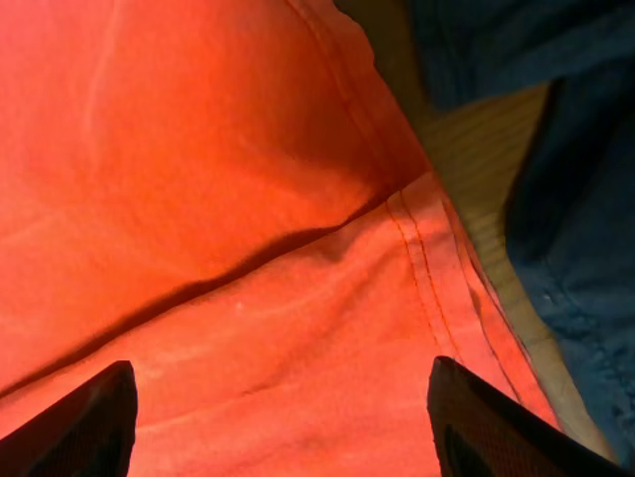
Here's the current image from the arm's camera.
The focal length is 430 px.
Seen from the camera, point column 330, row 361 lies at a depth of 19.2 centimetres.
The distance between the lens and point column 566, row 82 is 16.0 centimetres.
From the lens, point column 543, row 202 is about 16.2 centimetres away.
